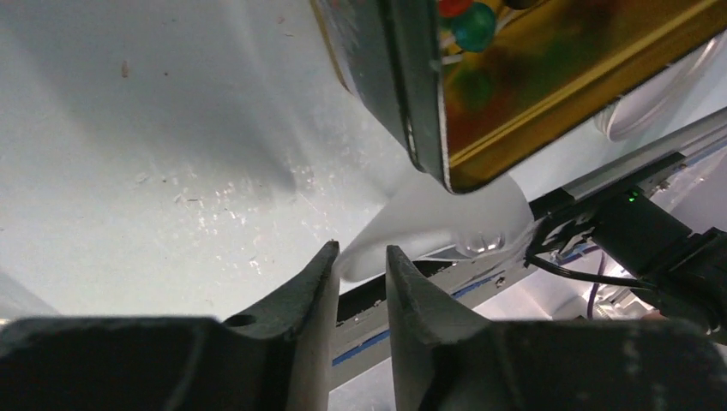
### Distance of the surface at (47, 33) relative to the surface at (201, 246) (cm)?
8.1 centimetres

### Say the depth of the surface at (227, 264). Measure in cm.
15.4 centimetres

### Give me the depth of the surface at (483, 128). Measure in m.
0.111 metres

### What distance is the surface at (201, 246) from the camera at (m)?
0.140 metres

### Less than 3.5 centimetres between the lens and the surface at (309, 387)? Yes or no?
no

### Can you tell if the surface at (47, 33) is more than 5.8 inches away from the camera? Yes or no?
no

